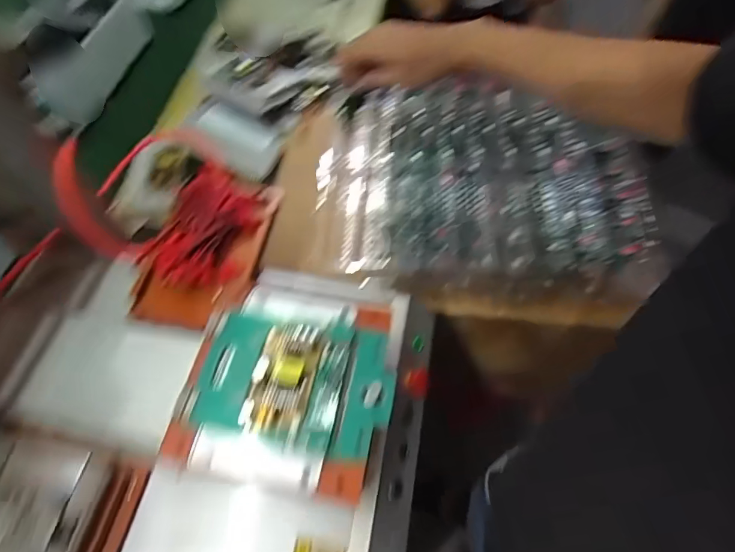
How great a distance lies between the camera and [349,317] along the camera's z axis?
1.573 feet

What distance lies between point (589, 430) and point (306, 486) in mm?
302

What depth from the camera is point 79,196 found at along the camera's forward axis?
48.6 cm

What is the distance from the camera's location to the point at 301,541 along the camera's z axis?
44.2 centimetres

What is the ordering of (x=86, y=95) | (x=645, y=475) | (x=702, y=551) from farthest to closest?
1. (x=86, y=95)
2. (x=645, y=475)
3. (x=702, y=551)

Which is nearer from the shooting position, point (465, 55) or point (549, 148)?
point (465, 55)

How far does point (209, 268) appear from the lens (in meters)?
0.546

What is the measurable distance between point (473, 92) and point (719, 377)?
1.608 feet

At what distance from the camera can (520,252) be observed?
0.598m

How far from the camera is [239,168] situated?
833 millimetres

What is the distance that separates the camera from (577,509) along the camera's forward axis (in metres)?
0.452

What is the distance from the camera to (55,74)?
115.4 centimetres

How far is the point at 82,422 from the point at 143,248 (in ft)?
0.757

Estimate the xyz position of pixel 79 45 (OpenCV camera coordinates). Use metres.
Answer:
(-0.746, -0.597, 1.083)

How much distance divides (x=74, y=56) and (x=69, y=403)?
3.492 feet

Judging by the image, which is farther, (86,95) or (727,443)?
(86,95)

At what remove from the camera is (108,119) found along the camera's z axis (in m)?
1.054

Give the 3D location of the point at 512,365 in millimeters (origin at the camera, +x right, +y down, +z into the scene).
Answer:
(261, 162, 796)

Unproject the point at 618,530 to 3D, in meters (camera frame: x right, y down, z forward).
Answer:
(0.242, 0.246, 0.434)

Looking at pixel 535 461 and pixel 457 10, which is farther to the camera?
pixel 457 10

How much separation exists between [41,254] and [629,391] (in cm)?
72.3

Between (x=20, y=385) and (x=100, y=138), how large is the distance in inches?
33.45

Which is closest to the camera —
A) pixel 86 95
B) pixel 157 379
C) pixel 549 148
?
pixel 157 379
